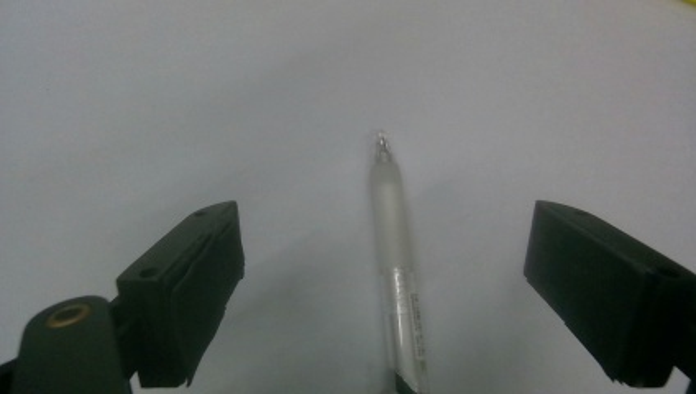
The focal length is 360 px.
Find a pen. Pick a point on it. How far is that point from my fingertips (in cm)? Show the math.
Where the fingertips would meet: at (378, 220), depth ≈ 11.4 cm
Pen: at (393, 233), depth ≈ 13.4 cm
Forward = object depth − fingertip depth = 13.4 − 11.4 = 2.0 cm
Right of the fingertips ≈ 0.7 cm
Down from the fingertips ≈ 0.6 cm
Straight-line distance = √(forward² + right² + down²) = √(2.0² + 0.7² + 0.6²) = 2.2 cm
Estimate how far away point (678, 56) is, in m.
0.168
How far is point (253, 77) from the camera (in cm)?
15.6
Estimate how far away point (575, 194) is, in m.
0.142
